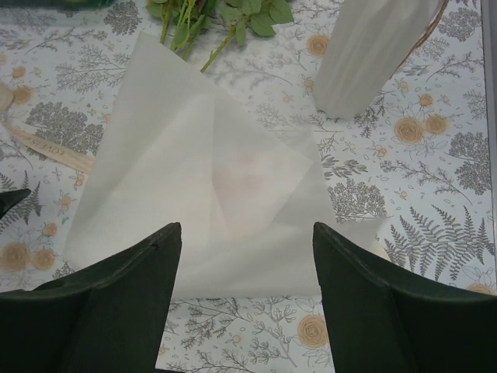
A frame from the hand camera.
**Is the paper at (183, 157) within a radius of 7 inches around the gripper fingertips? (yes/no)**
No

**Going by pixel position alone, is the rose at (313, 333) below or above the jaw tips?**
Below

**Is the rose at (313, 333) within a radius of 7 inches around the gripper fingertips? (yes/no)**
No

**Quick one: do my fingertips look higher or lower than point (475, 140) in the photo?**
Lower

